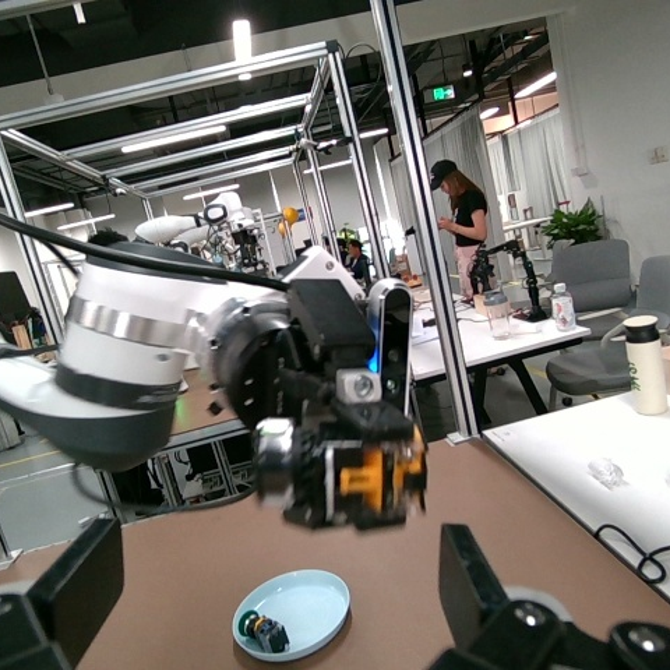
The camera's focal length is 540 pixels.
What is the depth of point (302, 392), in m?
0.31
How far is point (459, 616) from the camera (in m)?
0.13
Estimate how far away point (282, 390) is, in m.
0.34
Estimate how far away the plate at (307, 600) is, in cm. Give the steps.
Physical size: about 18.3 cm
Opposite edges: (238, 642), (346, 588)
Apparent size = sqrt((346 - 238)^2 + (642 - 588)^2) = 121 px
Distance from the camera = focal length * physical size / apparent size = 540 * 18.3 / 121 = 81.7 cm
